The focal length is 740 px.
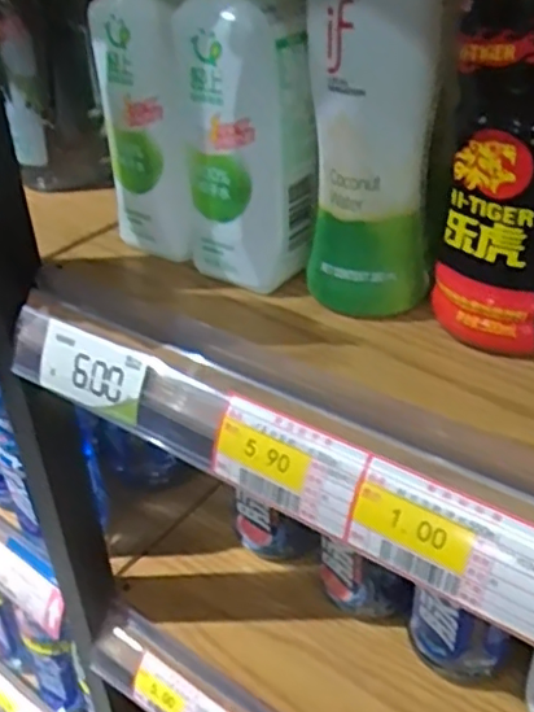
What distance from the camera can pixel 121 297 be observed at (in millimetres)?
382

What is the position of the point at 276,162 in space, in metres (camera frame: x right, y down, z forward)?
(0.004, -0.090, 0.339)

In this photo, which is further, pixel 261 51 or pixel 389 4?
pixel 261 51

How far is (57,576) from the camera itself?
1.881 feet

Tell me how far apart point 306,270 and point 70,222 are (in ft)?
0.546

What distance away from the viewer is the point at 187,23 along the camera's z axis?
0.315 metres

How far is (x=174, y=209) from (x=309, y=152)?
0.083m

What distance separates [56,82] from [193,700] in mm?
430

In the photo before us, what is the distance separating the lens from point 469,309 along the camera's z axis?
1.049 ft

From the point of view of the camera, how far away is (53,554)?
56.5 cm

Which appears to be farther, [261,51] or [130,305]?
[130,305]

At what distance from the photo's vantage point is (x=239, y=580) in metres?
0.573

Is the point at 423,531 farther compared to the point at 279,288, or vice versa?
the point at 279,288

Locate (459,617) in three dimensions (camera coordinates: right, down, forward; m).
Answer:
(0.117, 0.159, 0.460)

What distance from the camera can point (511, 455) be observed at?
0.885 ft

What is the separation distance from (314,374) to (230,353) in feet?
0.145

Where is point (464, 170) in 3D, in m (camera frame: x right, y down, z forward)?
(0.080, -0.075, 0.297)

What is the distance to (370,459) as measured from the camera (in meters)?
0.285

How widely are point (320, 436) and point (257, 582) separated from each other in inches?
11.98

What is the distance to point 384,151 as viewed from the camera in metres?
0.311

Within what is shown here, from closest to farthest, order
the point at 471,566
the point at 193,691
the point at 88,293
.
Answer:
the point at 471,566 < the point at 88,293 < the point at 193,691

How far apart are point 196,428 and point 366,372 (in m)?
0.080

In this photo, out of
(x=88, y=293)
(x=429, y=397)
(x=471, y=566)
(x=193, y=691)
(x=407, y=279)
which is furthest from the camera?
(x=193, y=691)
